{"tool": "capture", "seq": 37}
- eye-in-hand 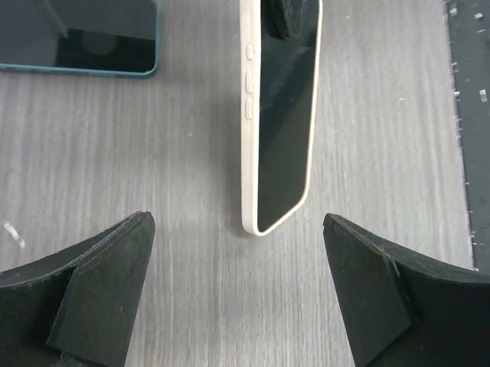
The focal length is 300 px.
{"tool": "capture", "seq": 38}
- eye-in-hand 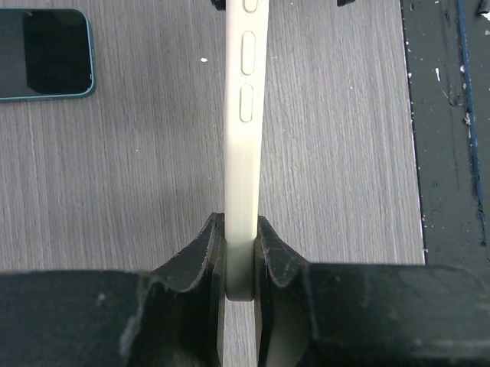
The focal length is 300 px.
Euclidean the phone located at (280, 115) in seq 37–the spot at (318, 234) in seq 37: 11.6 centimetres
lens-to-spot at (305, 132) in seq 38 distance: 26.6 centimetres
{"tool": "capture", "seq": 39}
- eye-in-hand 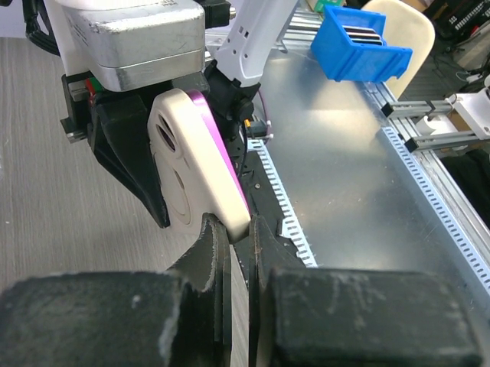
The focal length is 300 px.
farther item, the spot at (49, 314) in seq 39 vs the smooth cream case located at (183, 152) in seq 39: The smooth cream case located at (183, 152) in seq 39
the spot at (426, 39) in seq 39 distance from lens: 121.1 centimetres
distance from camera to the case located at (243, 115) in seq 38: 9.6 centimetres
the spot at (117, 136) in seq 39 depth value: 15.9 centimetres
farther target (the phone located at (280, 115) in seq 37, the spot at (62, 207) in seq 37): The spot at (62, 207) in seq 37
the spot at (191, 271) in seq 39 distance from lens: 7.9 centimetres
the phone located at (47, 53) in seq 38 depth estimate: 23.4 centimetres
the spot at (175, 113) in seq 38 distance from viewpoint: 25.2 centimetres
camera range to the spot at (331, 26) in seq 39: 72.2 centimetres
